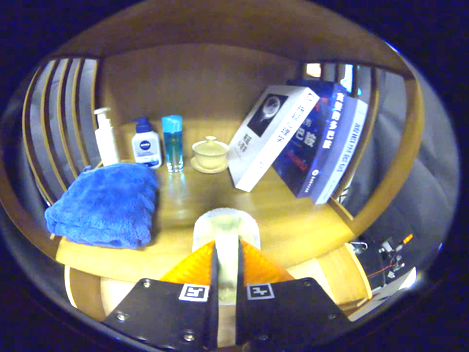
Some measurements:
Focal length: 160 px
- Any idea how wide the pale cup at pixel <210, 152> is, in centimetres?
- Approx. 7.1 cm.
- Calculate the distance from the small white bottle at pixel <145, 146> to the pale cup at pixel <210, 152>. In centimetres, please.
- Approx. 14.4 cm.
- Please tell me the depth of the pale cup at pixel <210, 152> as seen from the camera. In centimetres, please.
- Approx. 31.3 cm.
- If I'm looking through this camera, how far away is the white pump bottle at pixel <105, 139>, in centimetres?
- Approx. 25.1 cm.
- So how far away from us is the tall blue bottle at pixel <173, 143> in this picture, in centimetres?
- Approx. 30.3 cm.
